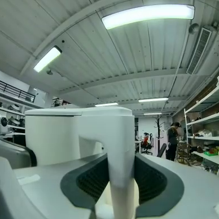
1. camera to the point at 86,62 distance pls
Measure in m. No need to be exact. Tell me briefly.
About 2.3 m from the camera.
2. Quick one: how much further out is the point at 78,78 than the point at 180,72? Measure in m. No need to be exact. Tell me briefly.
1.2 m, approximately.
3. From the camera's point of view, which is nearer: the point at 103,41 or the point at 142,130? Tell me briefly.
The point at 103,41, it seems.
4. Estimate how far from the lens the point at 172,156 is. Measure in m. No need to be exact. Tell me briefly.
Its depth is about 2.0 m.
